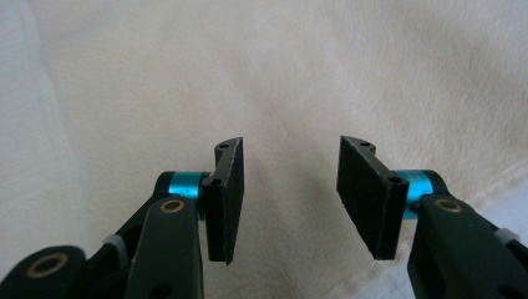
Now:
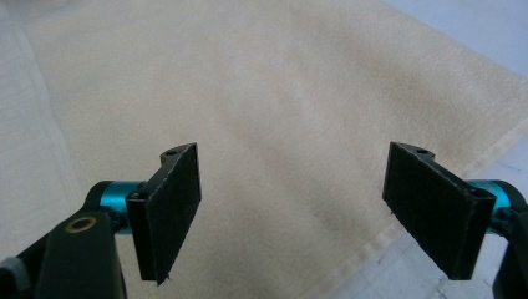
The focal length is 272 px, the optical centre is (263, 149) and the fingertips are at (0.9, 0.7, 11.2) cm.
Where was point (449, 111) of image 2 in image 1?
[522, 91]
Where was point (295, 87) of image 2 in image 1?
[327, 50]
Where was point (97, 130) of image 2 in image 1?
[94, 84]
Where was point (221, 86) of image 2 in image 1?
[238, 42]
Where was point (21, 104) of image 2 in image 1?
[8, 47]
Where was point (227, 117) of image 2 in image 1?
[244, 79]
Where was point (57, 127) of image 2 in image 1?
[48, 77]
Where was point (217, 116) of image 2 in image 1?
[232, 77]
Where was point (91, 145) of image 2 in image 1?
[86, 101]
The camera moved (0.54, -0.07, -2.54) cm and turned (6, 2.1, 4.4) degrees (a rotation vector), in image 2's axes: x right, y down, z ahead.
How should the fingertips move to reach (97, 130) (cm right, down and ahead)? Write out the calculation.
In image 1: (94, 84)
Lens distortion: small
Corrected for the turn = (94, 84) rotated by (-6, -2.1, -4.4) degrees = (79, 126)
Shift in x = 79 - 97 = -18 px
Pixels from centre = 79 - 263 = -184 px
Depth = (focal length * move right - pixels from centre * move ahead) / shift = (272 * 0.54 - (-184) * (-2.54)) / (-18) = (146.88 - 467.36) / (-18) = -320.48 / (-18) = 17.8 cm
Right of the camera = (x - centre x) * depth / focal length = (97 - 263) * 17.8 / 272 = -10.9 cm
Down from the camera = (y - centre y) * depth / focal length = (130 - 149) * 17.8 / 272 = -1.2 cm
Offset = (right, down, depth) - fingertips = (-10.9, -1.2, 17.8) - (0.9, 0.7, 11.2) = (-11.8, -1.9, 6.6) cm
Between the fingers? no
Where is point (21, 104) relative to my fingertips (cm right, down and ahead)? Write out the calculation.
In image 1: (8, 47)
Lens distortion: small
Corrected for the turn = (8, 47) rotated by (-6, -2.1, -4.4) degrees = (-9, 95)
Shift in x = -9 - 21 = -30 px
Pixels from centre = -9 - 263 = -272 px
Depth = (focal length * move right - pixels from centre * move ahead) / shift = (272 * 0.54 - (-272) * (-2.54)) / (-30) = (146.88 - 690.88) / (-30) = -544 / (-30) = 18.1 cm
Right of the camera: about -16.3 cm
Down from the camera: about -3.0 cm
Offset = (right, down, depth) - fingertips = (-16.3, -3.0, 18.1) - (0.9, 0.7, 11.2) = (-17.2, -3.7, 6.9) cm
Between the fingers? no
